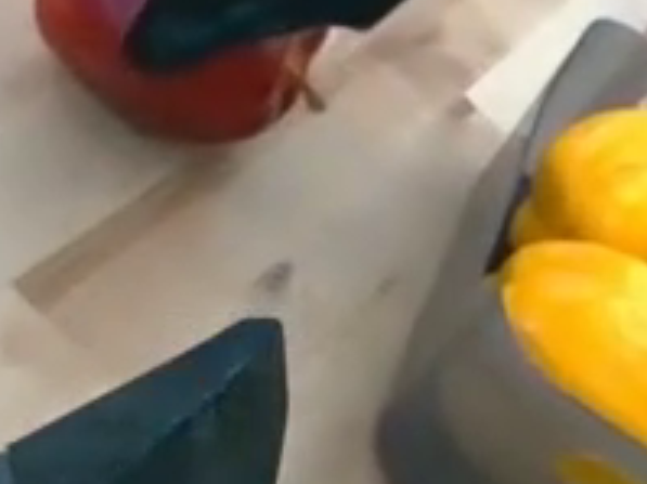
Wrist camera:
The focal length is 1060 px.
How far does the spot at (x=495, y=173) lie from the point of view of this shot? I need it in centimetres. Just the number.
40.6
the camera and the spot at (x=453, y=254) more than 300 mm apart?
yes
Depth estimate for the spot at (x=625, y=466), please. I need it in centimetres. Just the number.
26.7
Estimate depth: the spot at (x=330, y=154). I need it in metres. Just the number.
0.397
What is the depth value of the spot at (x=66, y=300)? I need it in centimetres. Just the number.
31.2
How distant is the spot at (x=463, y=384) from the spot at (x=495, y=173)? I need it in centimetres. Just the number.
14.3
